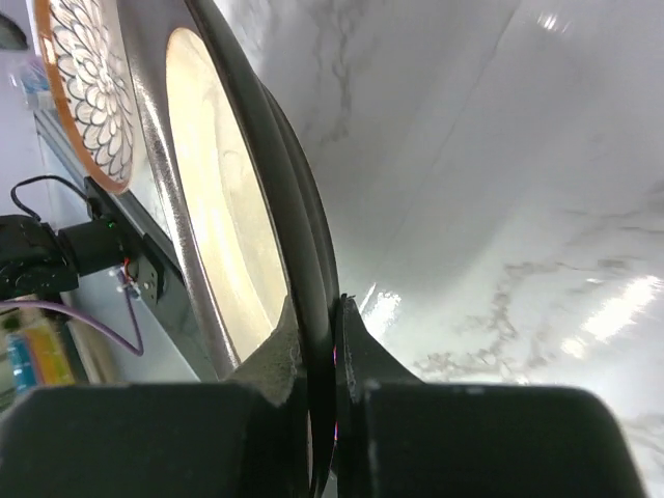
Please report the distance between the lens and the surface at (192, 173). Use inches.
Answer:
about 8.2 inches
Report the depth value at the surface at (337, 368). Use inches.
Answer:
about 3.3 inches
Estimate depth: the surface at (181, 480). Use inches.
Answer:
about 1.2 inches
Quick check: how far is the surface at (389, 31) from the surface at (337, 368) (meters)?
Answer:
about 0.155 meters
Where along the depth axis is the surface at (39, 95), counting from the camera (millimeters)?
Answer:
about 465 millimeters
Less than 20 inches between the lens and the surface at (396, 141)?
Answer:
yes
